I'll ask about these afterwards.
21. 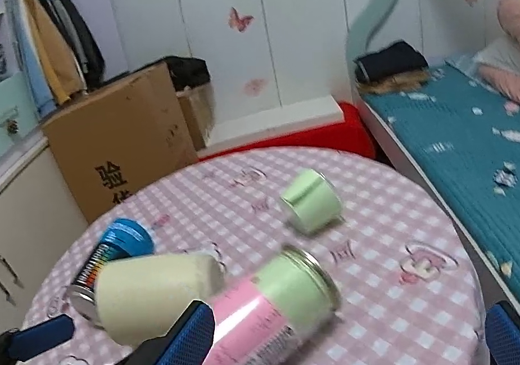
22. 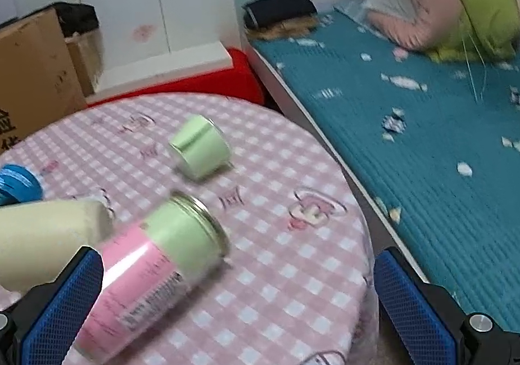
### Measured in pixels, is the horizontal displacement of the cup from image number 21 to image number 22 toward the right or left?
left

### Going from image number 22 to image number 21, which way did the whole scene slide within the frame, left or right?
right

